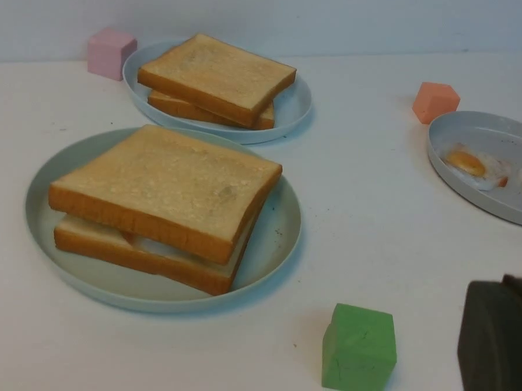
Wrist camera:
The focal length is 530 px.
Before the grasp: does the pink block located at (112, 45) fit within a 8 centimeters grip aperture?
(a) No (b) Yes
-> (b) Yes
